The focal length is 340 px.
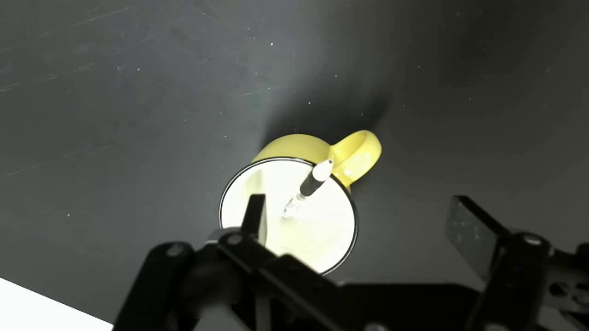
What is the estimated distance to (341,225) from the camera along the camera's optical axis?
0.225m

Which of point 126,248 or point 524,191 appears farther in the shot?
point 126,248

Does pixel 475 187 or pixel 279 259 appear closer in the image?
pixel 279 259

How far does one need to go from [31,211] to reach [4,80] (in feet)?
0.455

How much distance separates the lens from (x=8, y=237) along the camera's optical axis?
382 millimetres

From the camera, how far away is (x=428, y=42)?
26.1 cm

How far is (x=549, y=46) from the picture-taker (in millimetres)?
252

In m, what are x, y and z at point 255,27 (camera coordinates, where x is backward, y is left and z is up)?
(-0.273, 0.034, 0.113)

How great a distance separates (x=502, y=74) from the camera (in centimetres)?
26.3

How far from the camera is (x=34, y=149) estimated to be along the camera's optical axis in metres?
0.337

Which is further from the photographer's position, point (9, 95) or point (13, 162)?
point (13, 162)

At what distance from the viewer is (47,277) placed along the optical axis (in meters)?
0.397

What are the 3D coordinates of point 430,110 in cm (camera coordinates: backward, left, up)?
(-27.9, -11.0, 4.7)

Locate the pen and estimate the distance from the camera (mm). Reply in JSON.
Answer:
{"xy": [312, 185], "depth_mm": 215}

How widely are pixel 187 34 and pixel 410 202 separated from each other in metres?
0.244

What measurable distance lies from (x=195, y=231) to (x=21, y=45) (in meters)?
0.230

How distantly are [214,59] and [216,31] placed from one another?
23 mm

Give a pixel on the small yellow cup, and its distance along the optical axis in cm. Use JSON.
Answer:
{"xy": [294, 148], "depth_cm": 23.9}

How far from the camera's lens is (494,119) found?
0.902 feet
